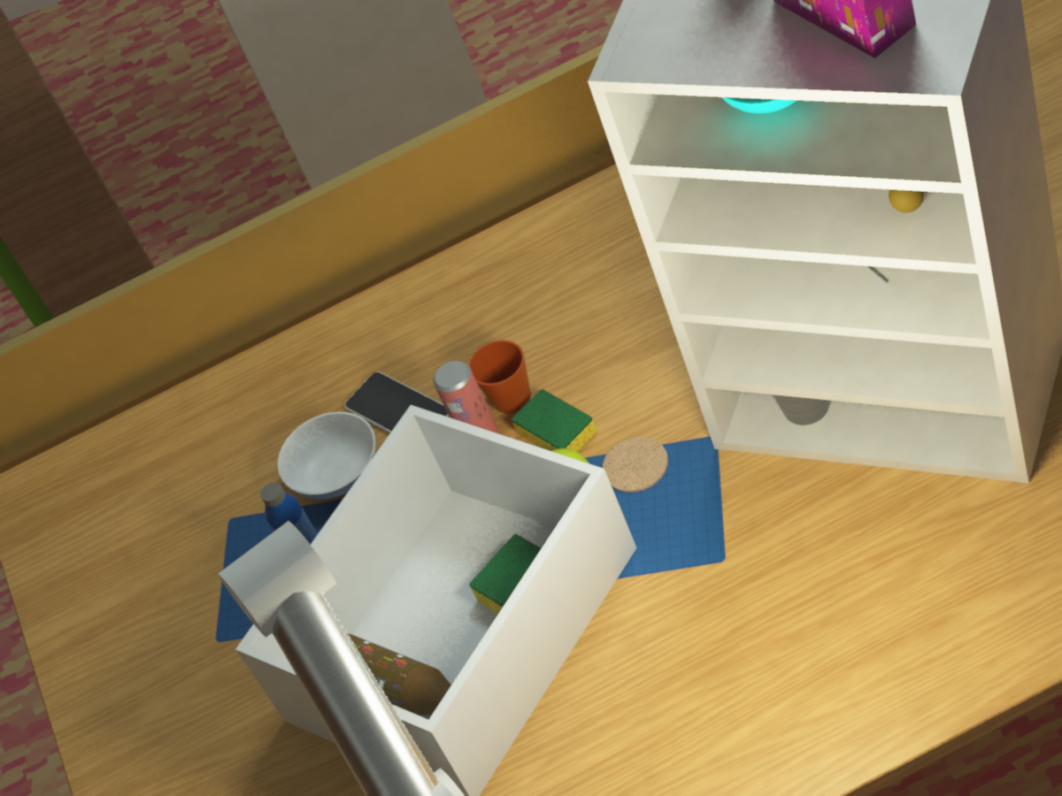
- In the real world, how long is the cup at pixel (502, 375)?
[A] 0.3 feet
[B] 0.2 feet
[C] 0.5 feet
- [A]
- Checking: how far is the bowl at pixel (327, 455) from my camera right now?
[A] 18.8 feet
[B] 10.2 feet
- [B]
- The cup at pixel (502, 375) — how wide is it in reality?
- 0.2 feet
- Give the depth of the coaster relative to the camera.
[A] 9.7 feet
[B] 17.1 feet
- [A]
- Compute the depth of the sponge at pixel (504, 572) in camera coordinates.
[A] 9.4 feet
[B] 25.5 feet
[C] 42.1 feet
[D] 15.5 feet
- [A]
